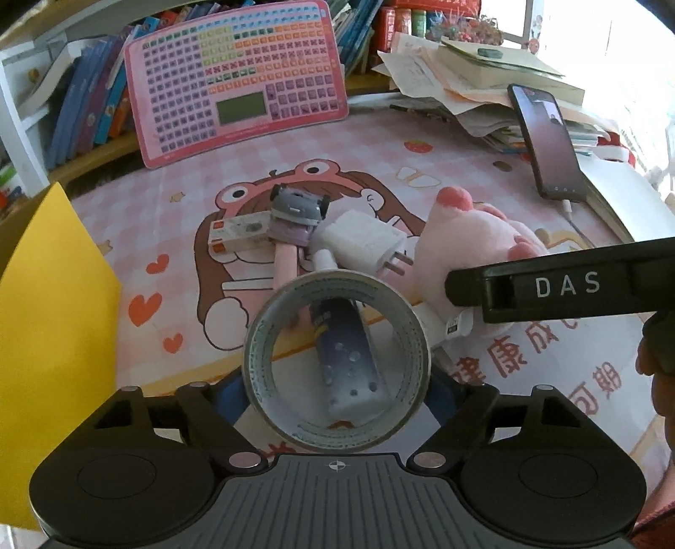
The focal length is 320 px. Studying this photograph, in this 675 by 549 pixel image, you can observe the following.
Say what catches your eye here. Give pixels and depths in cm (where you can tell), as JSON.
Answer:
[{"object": "yellow box", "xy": [55, 304]}, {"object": "lilac spray bottle", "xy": [350, 363], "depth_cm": 15.9}]

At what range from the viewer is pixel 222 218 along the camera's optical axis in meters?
0.288

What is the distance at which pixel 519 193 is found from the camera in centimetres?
30.8

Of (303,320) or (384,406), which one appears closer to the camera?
(384,406)

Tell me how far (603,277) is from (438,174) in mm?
298

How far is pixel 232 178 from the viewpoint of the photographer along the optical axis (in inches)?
13.23

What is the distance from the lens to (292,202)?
0.699ft

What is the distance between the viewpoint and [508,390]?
0.174m

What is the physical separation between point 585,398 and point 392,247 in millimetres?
183

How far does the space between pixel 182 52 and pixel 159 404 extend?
46.9cm

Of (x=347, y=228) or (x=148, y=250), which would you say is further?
(x=148, y=250)

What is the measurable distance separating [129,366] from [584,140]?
0.672 meters

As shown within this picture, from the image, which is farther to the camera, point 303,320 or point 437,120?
point 437,120

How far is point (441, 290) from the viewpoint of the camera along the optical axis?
166 mm

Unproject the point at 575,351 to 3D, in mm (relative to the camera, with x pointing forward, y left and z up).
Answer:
(186, -178, -44)

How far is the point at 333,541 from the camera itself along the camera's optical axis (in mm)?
39

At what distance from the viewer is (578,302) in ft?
0.224

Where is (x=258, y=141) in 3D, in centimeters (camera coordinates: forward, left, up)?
(39.8, 11.2, 21.2)
